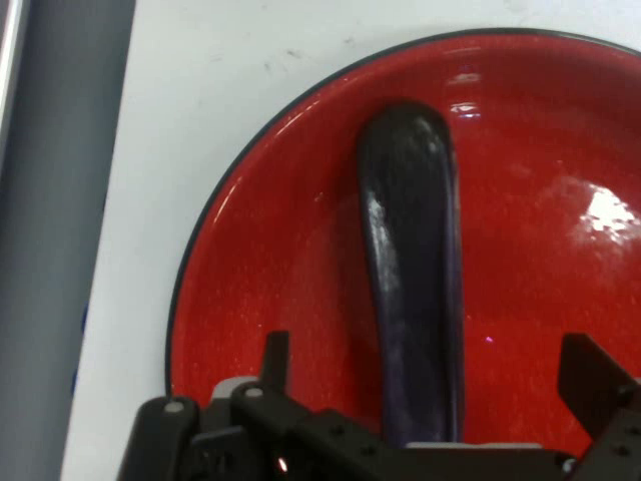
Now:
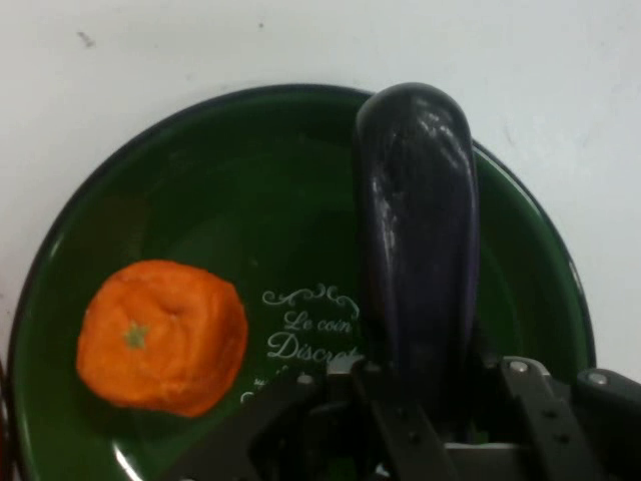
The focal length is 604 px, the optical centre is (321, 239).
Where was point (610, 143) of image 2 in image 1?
out of view
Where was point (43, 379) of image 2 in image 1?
out of view
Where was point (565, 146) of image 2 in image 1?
out of view
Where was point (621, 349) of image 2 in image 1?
out of view
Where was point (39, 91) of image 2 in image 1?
out of view
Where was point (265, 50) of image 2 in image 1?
out of view
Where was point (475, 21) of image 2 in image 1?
out of view
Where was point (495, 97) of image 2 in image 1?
out of view
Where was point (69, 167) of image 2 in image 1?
out of view
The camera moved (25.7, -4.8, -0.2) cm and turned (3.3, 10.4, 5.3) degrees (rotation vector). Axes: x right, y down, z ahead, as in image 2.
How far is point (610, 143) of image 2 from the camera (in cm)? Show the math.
In image 1: out of view, so can't triangulate
Depth by eye ≈ 25.9 cm
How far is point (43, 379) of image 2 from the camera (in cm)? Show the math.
In image 1: out of view, so can't triangulate
Depth by eye ≈ 23.7 cm
